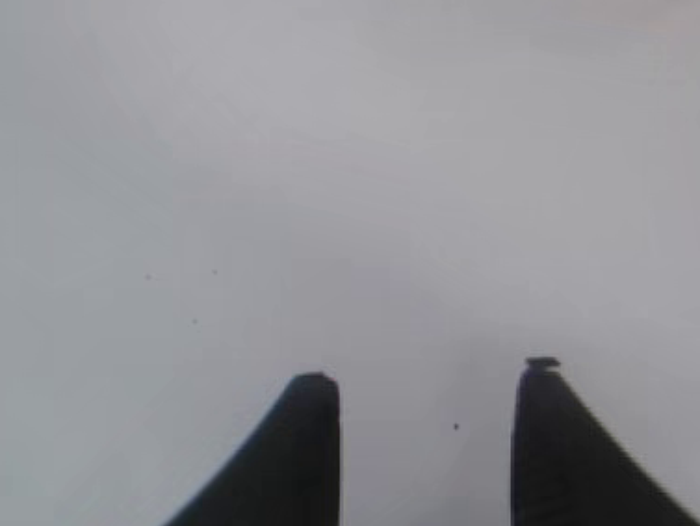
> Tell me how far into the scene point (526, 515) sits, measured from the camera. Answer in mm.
~110 mm
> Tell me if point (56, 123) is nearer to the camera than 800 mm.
Yep
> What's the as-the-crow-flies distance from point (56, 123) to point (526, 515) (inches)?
~10 in
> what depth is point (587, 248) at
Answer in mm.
~302 mm
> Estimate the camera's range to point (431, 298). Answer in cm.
~31 cm
